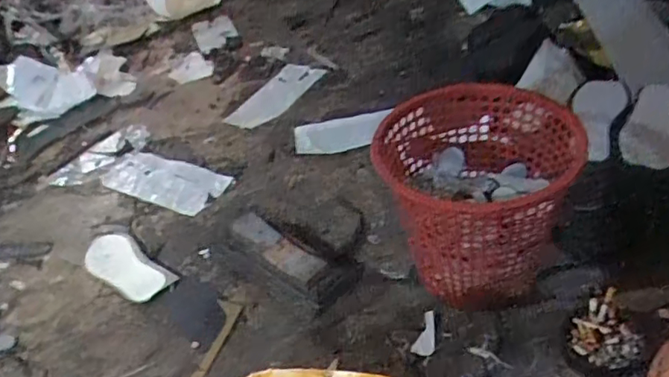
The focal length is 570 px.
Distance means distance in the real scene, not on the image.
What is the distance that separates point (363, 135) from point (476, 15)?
640 millimetres

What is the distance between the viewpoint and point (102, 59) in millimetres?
1712

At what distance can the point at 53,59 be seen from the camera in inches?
67.05

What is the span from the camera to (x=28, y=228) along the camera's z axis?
1.127 meters

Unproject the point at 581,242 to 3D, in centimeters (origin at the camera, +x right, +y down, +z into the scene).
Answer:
(34.5, 7.5, 79.7)

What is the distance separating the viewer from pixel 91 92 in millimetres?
1547

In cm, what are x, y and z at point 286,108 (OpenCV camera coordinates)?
(-11.3, -18.8, 134.2)

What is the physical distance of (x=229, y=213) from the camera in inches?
42.10

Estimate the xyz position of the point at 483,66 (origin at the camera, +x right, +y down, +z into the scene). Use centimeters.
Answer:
(37.1, -30.4, 142.4)

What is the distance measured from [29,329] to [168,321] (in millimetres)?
246

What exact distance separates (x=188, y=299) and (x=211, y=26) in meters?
1.217

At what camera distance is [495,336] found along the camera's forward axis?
0.766 m

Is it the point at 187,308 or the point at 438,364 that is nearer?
the point at 438,364

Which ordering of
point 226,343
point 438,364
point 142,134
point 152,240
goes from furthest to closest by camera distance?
point 142,134, point 152,240, point 226,343, point 438,364

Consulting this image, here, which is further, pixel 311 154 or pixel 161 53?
pixel 161 53

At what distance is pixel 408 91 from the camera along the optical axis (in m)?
1.525

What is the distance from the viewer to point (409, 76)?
149.0 cm

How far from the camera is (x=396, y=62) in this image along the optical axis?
144.7 cm

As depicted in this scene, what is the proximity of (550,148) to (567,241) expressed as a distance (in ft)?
0.429

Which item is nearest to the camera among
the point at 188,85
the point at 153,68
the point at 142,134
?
the point at 142,134

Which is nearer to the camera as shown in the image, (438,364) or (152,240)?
(438,364)

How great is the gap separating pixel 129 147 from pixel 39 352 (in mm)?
564

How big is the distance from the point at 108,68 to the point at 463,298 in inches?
51.42
